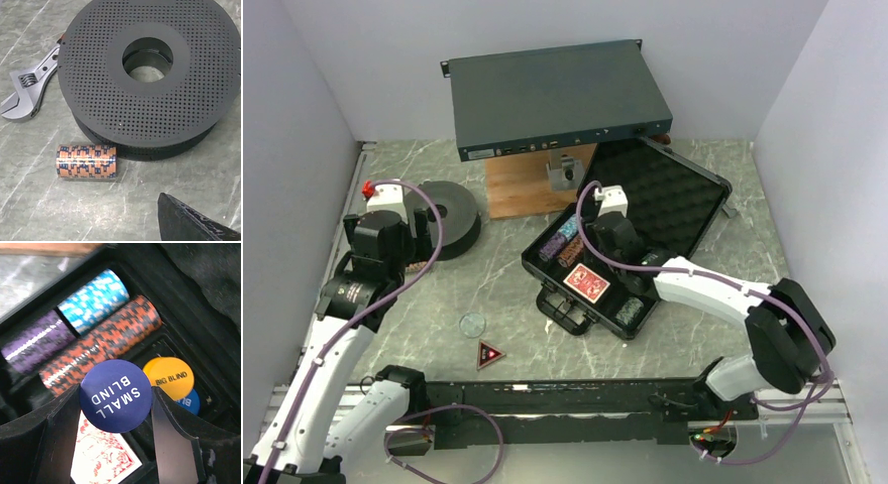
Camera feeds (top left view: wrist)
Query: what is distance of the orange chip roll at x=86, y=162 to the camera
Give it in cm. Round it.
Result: 34 cm
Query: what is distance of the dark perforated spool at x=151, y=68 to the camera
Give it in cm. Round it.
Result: 40 cm
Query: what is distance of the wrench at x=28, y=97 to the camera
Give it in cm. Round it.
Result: 40 cm
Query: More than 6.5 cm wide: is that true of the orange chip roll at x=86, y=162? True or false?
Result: false
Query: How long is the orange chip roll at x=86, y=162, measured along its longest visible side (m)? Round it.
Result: 0.07 m
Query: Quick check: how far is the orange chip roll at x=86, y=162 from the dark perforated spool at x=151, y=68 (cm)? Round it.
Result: 16 cm
